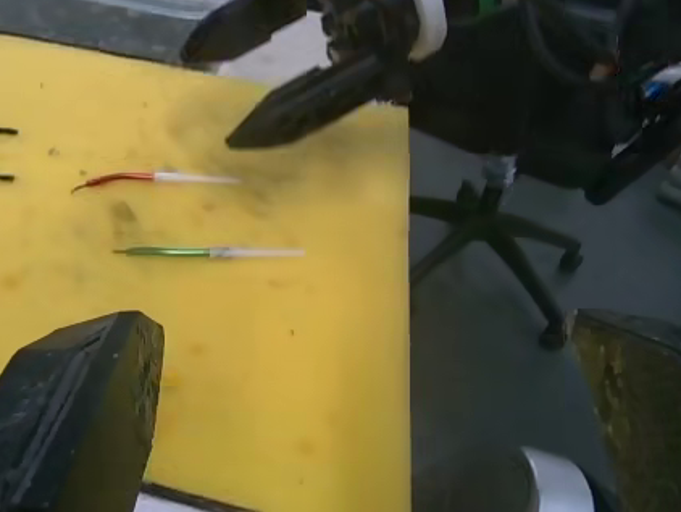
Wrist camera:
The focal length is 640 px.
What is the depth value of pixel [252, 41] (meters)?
0.352 m
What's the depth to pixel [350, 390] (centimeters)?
23.5 cm
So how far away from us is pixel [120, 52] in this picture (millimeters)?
435 mm
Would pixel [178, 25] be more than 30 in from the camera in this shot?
No
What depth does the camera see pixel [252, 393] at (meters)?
0.224 m
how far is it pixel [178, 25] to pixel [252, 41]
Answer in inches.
3.8 in
